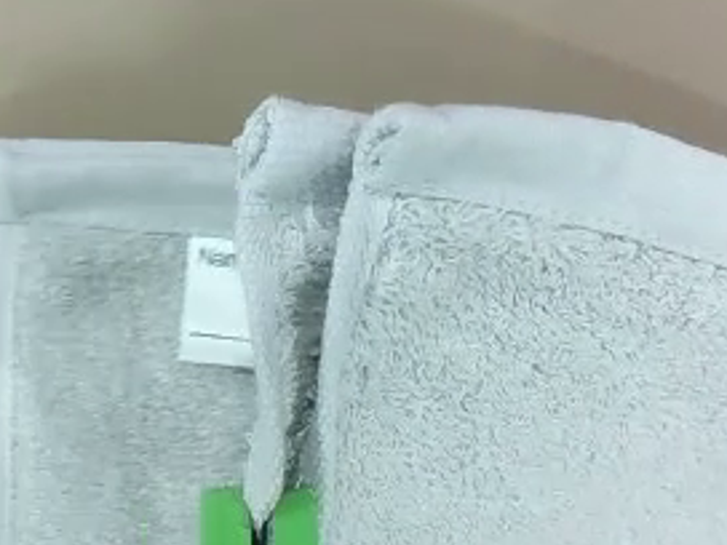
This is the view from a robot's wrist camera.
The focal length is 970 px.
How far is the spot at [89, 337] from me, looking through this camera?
18.7 cm

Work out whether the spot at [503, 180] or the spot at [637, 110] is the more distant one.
the spot at [637, 110]

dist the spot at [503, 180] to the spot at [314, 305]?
4.1 cm

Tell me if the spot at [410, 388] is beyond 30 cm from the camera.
no

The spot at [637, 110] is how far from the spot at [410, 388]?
8.0 cm

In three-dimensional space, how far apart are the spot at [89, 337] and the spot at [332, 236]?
5.5 cm

